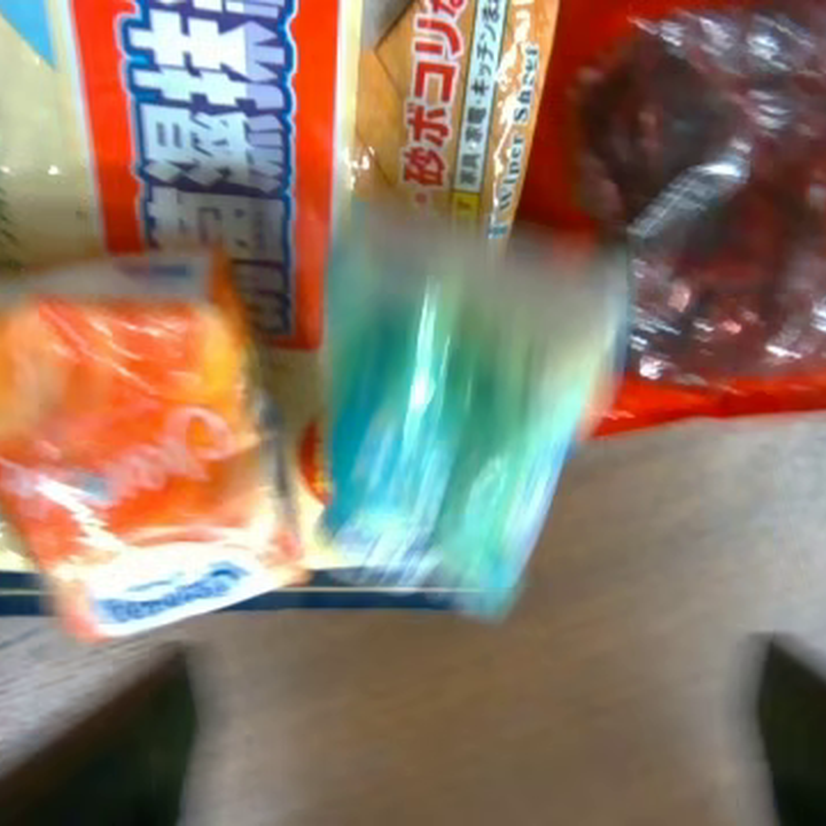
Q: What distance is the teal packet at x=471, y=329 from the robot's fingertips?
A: That's about 0.066 meters.
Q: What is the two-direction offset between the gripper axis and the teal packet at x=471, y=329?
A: You'd move 0.001 meters left and 0.025 meters up.
